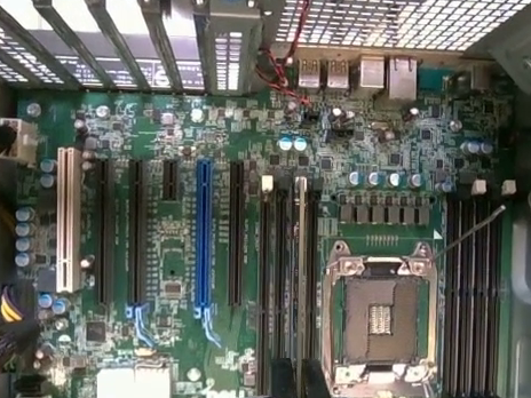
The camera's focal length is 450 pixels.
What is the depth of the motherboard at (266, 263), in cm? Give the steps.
Actual span ≈ 31.8 cm
Opposite edges: (19, 278), (506, 249)
Span in the image = √((506 − 19)² + (278 − 249)²) = 488 px
Distance = focal length × actual span ÷ span in the image = 450 × 31.8 ÷ 488 = 29.3 cm
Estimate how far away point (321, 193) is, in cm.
28.0
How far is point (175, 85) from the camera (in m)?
0.27
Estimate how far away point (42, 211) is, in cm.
27.8
